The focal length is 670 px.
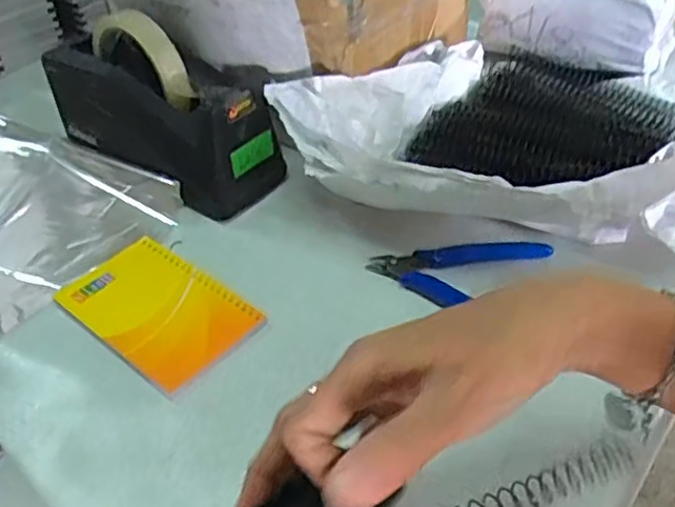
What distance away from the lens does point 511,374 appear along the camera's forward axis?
255mm

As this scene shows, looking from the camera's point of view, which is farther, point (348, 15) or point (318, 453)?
point (348, 15)

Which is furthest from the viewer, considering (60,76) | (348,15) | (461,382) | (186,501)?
(60,76)

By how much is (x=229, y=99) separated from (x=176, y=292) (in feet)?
0.48

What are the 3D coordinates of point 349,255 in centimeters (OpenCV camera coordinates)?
(0.9, 0.1, 49.4)

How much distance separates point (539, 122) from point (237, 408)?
0.35 metres

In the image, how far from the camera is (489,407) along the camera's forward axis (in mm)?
250

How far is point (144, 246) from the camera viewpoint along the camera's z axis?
0.50m

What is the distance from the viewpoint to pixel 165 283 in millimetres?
473

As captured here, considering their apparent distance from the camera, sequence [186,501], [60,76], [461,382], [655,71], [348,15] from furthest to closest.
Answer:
[655,71]
[60,76]
[348,15]
[186,501]
[461,382]

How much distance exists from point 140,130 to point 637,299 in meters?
0.39

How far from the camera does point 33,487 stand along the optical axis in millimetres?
366

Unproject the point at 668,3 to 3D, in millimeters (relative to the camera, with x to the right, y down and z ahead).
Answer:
(292, -220, 595)

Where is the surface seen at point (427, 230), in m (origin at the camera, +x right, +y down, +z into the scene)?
(0.066, -0.017, 0.495)

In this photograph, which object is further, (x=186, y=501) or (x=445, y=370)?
(x=186, y=501)

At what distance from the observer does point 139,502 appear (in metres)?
0.35

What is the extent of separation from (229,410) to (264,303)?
0.09 m

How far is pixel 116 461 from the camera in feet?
1.22

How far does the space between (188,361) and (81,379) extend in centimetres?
6.7

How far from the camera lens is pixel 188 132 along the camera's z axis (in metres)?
0.50

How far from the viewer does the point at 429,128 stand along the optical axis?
1.887 ft

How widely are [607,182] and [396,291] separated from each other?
0.15 metres

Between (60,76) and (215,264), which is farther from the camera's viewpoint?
(60,76)
